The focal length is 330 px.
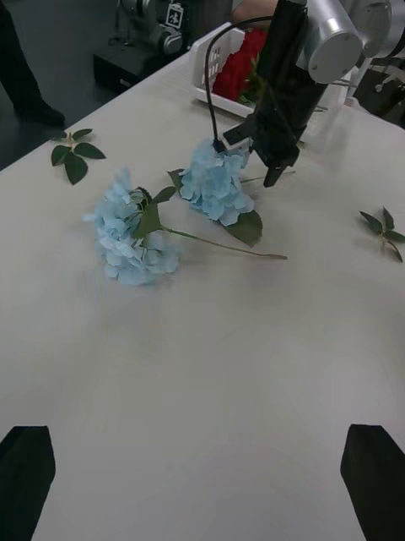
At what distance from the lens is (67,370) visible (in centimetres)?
37.6

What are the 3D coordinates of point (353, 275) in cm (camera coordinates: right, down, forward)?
(26.1, 0.8, 56.4)

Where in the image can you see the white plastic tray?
[202, 73]

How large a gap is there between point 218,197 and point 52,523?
1.443 ft

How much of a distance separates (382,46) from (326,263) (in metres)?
0.32

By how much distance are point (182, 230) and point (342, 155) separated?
517 millimetres

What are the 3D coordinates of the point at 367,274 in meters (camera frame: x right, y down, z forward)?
(0.290, 0.006, 0.573)

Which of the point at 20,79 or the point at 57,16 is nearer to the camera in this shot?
the point at 20,79

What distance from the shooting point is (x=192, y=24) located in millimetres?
2259

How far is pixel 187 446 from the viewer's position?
1.157ft

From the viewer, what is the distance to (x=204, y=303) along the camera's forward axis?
469 millimetres

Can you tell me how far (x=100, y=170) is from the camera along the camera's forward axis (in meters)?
0.60

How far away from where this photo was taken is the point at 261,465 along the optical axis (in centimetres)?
35.6

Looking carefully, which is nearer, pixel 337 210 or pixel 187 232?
pixel 187 232

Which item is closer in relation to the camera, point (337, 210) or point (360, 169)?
point (337, 210)

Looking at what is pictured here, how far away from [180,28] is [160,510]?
2351 millimetres

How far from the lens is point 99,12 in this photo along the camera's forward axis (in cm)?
313.1

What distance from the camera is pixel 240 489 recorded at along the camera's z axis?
1.112 ft
